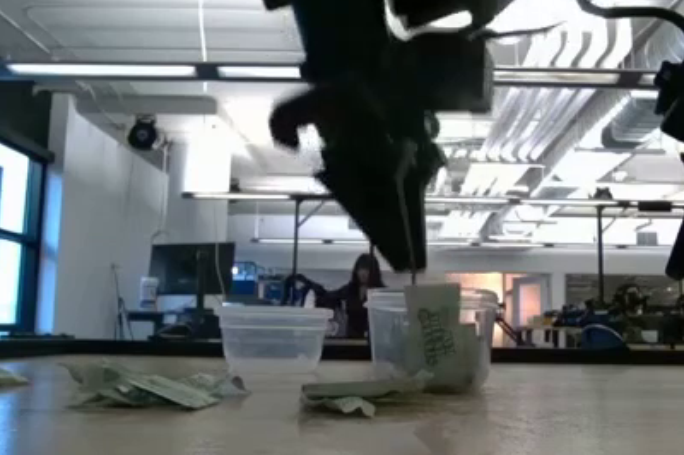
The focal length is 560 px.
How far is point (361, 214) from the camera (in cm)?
33.6
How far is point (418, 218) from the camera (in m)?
0.38
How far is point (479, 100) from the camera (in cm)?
34.1
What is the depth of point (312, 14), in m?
0.35
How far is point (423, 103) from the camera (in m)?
0.36
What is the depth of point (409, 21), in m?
0.39
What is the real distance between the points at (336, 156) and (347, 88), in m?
0.05
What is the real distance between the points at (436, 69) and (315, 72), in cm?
8.0
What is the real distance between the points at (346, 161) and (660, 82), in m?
0.21
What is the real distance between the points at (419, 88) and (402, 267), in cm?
10.7
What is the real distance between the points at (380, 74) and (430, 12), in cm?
6.7
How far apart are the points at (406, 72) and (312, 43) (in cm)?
6.8
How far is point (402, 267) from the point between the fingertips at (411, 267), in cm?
2.1
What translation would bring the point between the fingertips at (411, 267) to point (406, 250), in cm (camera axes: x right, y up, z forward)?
-0.4, 1.0, -2.3
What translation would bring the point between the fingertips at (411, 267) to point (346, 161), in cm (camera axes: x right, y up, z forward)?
-3.8, 5.9, -4.6
